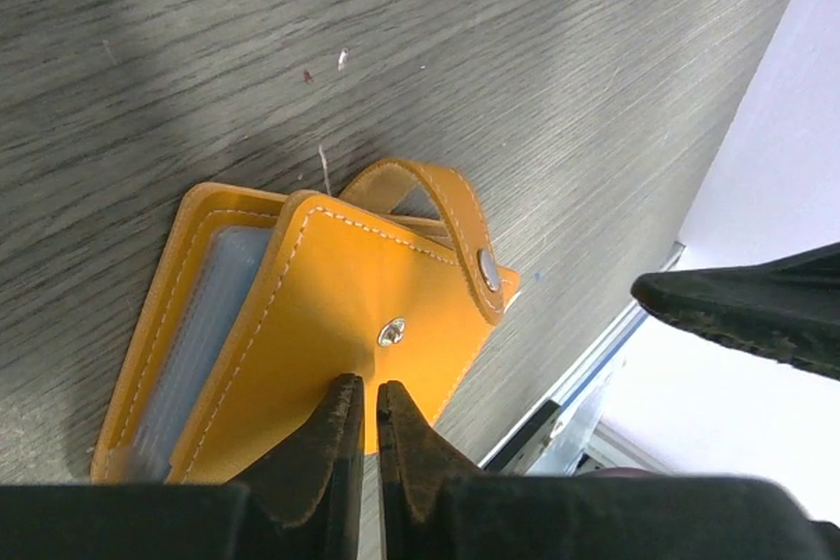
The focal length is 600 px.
Q1. teleop check: sideways distance from claw to the wallet at pixel (316, 287), in inches?
A1. 0.3 inches to the left

